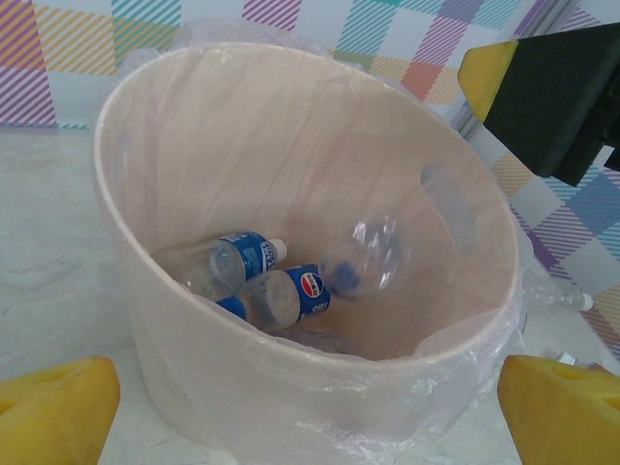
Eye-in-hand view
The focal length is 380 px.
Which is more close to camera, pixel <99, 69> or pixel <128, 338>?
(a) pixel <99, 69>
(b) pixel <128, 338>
b
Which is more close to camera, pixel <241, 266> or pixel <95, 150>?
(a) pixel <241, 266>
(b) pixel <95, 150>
b
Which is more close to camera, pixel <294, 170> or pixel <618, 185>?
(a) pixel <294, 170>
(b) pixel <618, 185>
a
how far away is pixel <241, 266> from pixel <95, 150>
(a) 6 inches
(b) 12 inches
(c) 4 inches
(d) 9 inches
d
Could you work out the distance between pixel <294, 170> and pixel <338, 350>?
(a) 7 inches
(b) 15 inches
a
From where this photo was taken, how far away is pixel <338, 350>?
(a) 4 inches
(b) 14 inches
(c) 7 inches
b
